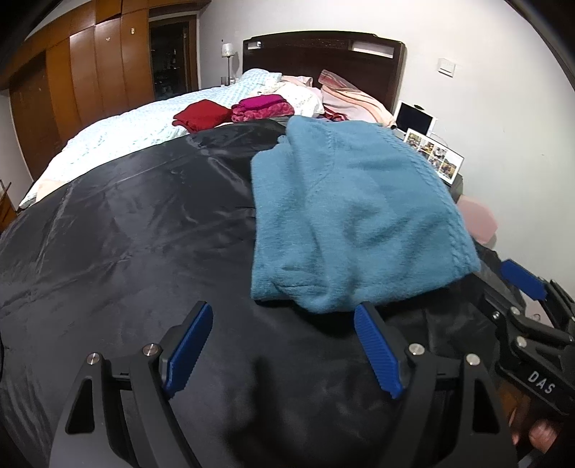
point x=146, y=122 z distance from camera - 40.2 in
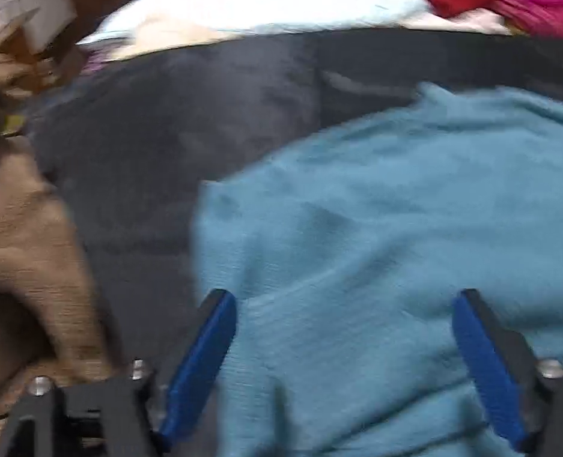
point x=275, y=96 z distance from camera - 13.7 in
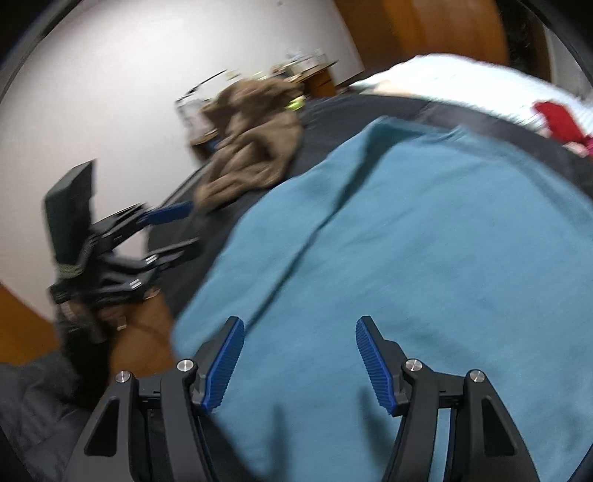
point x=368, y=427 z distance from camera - 5.3 in
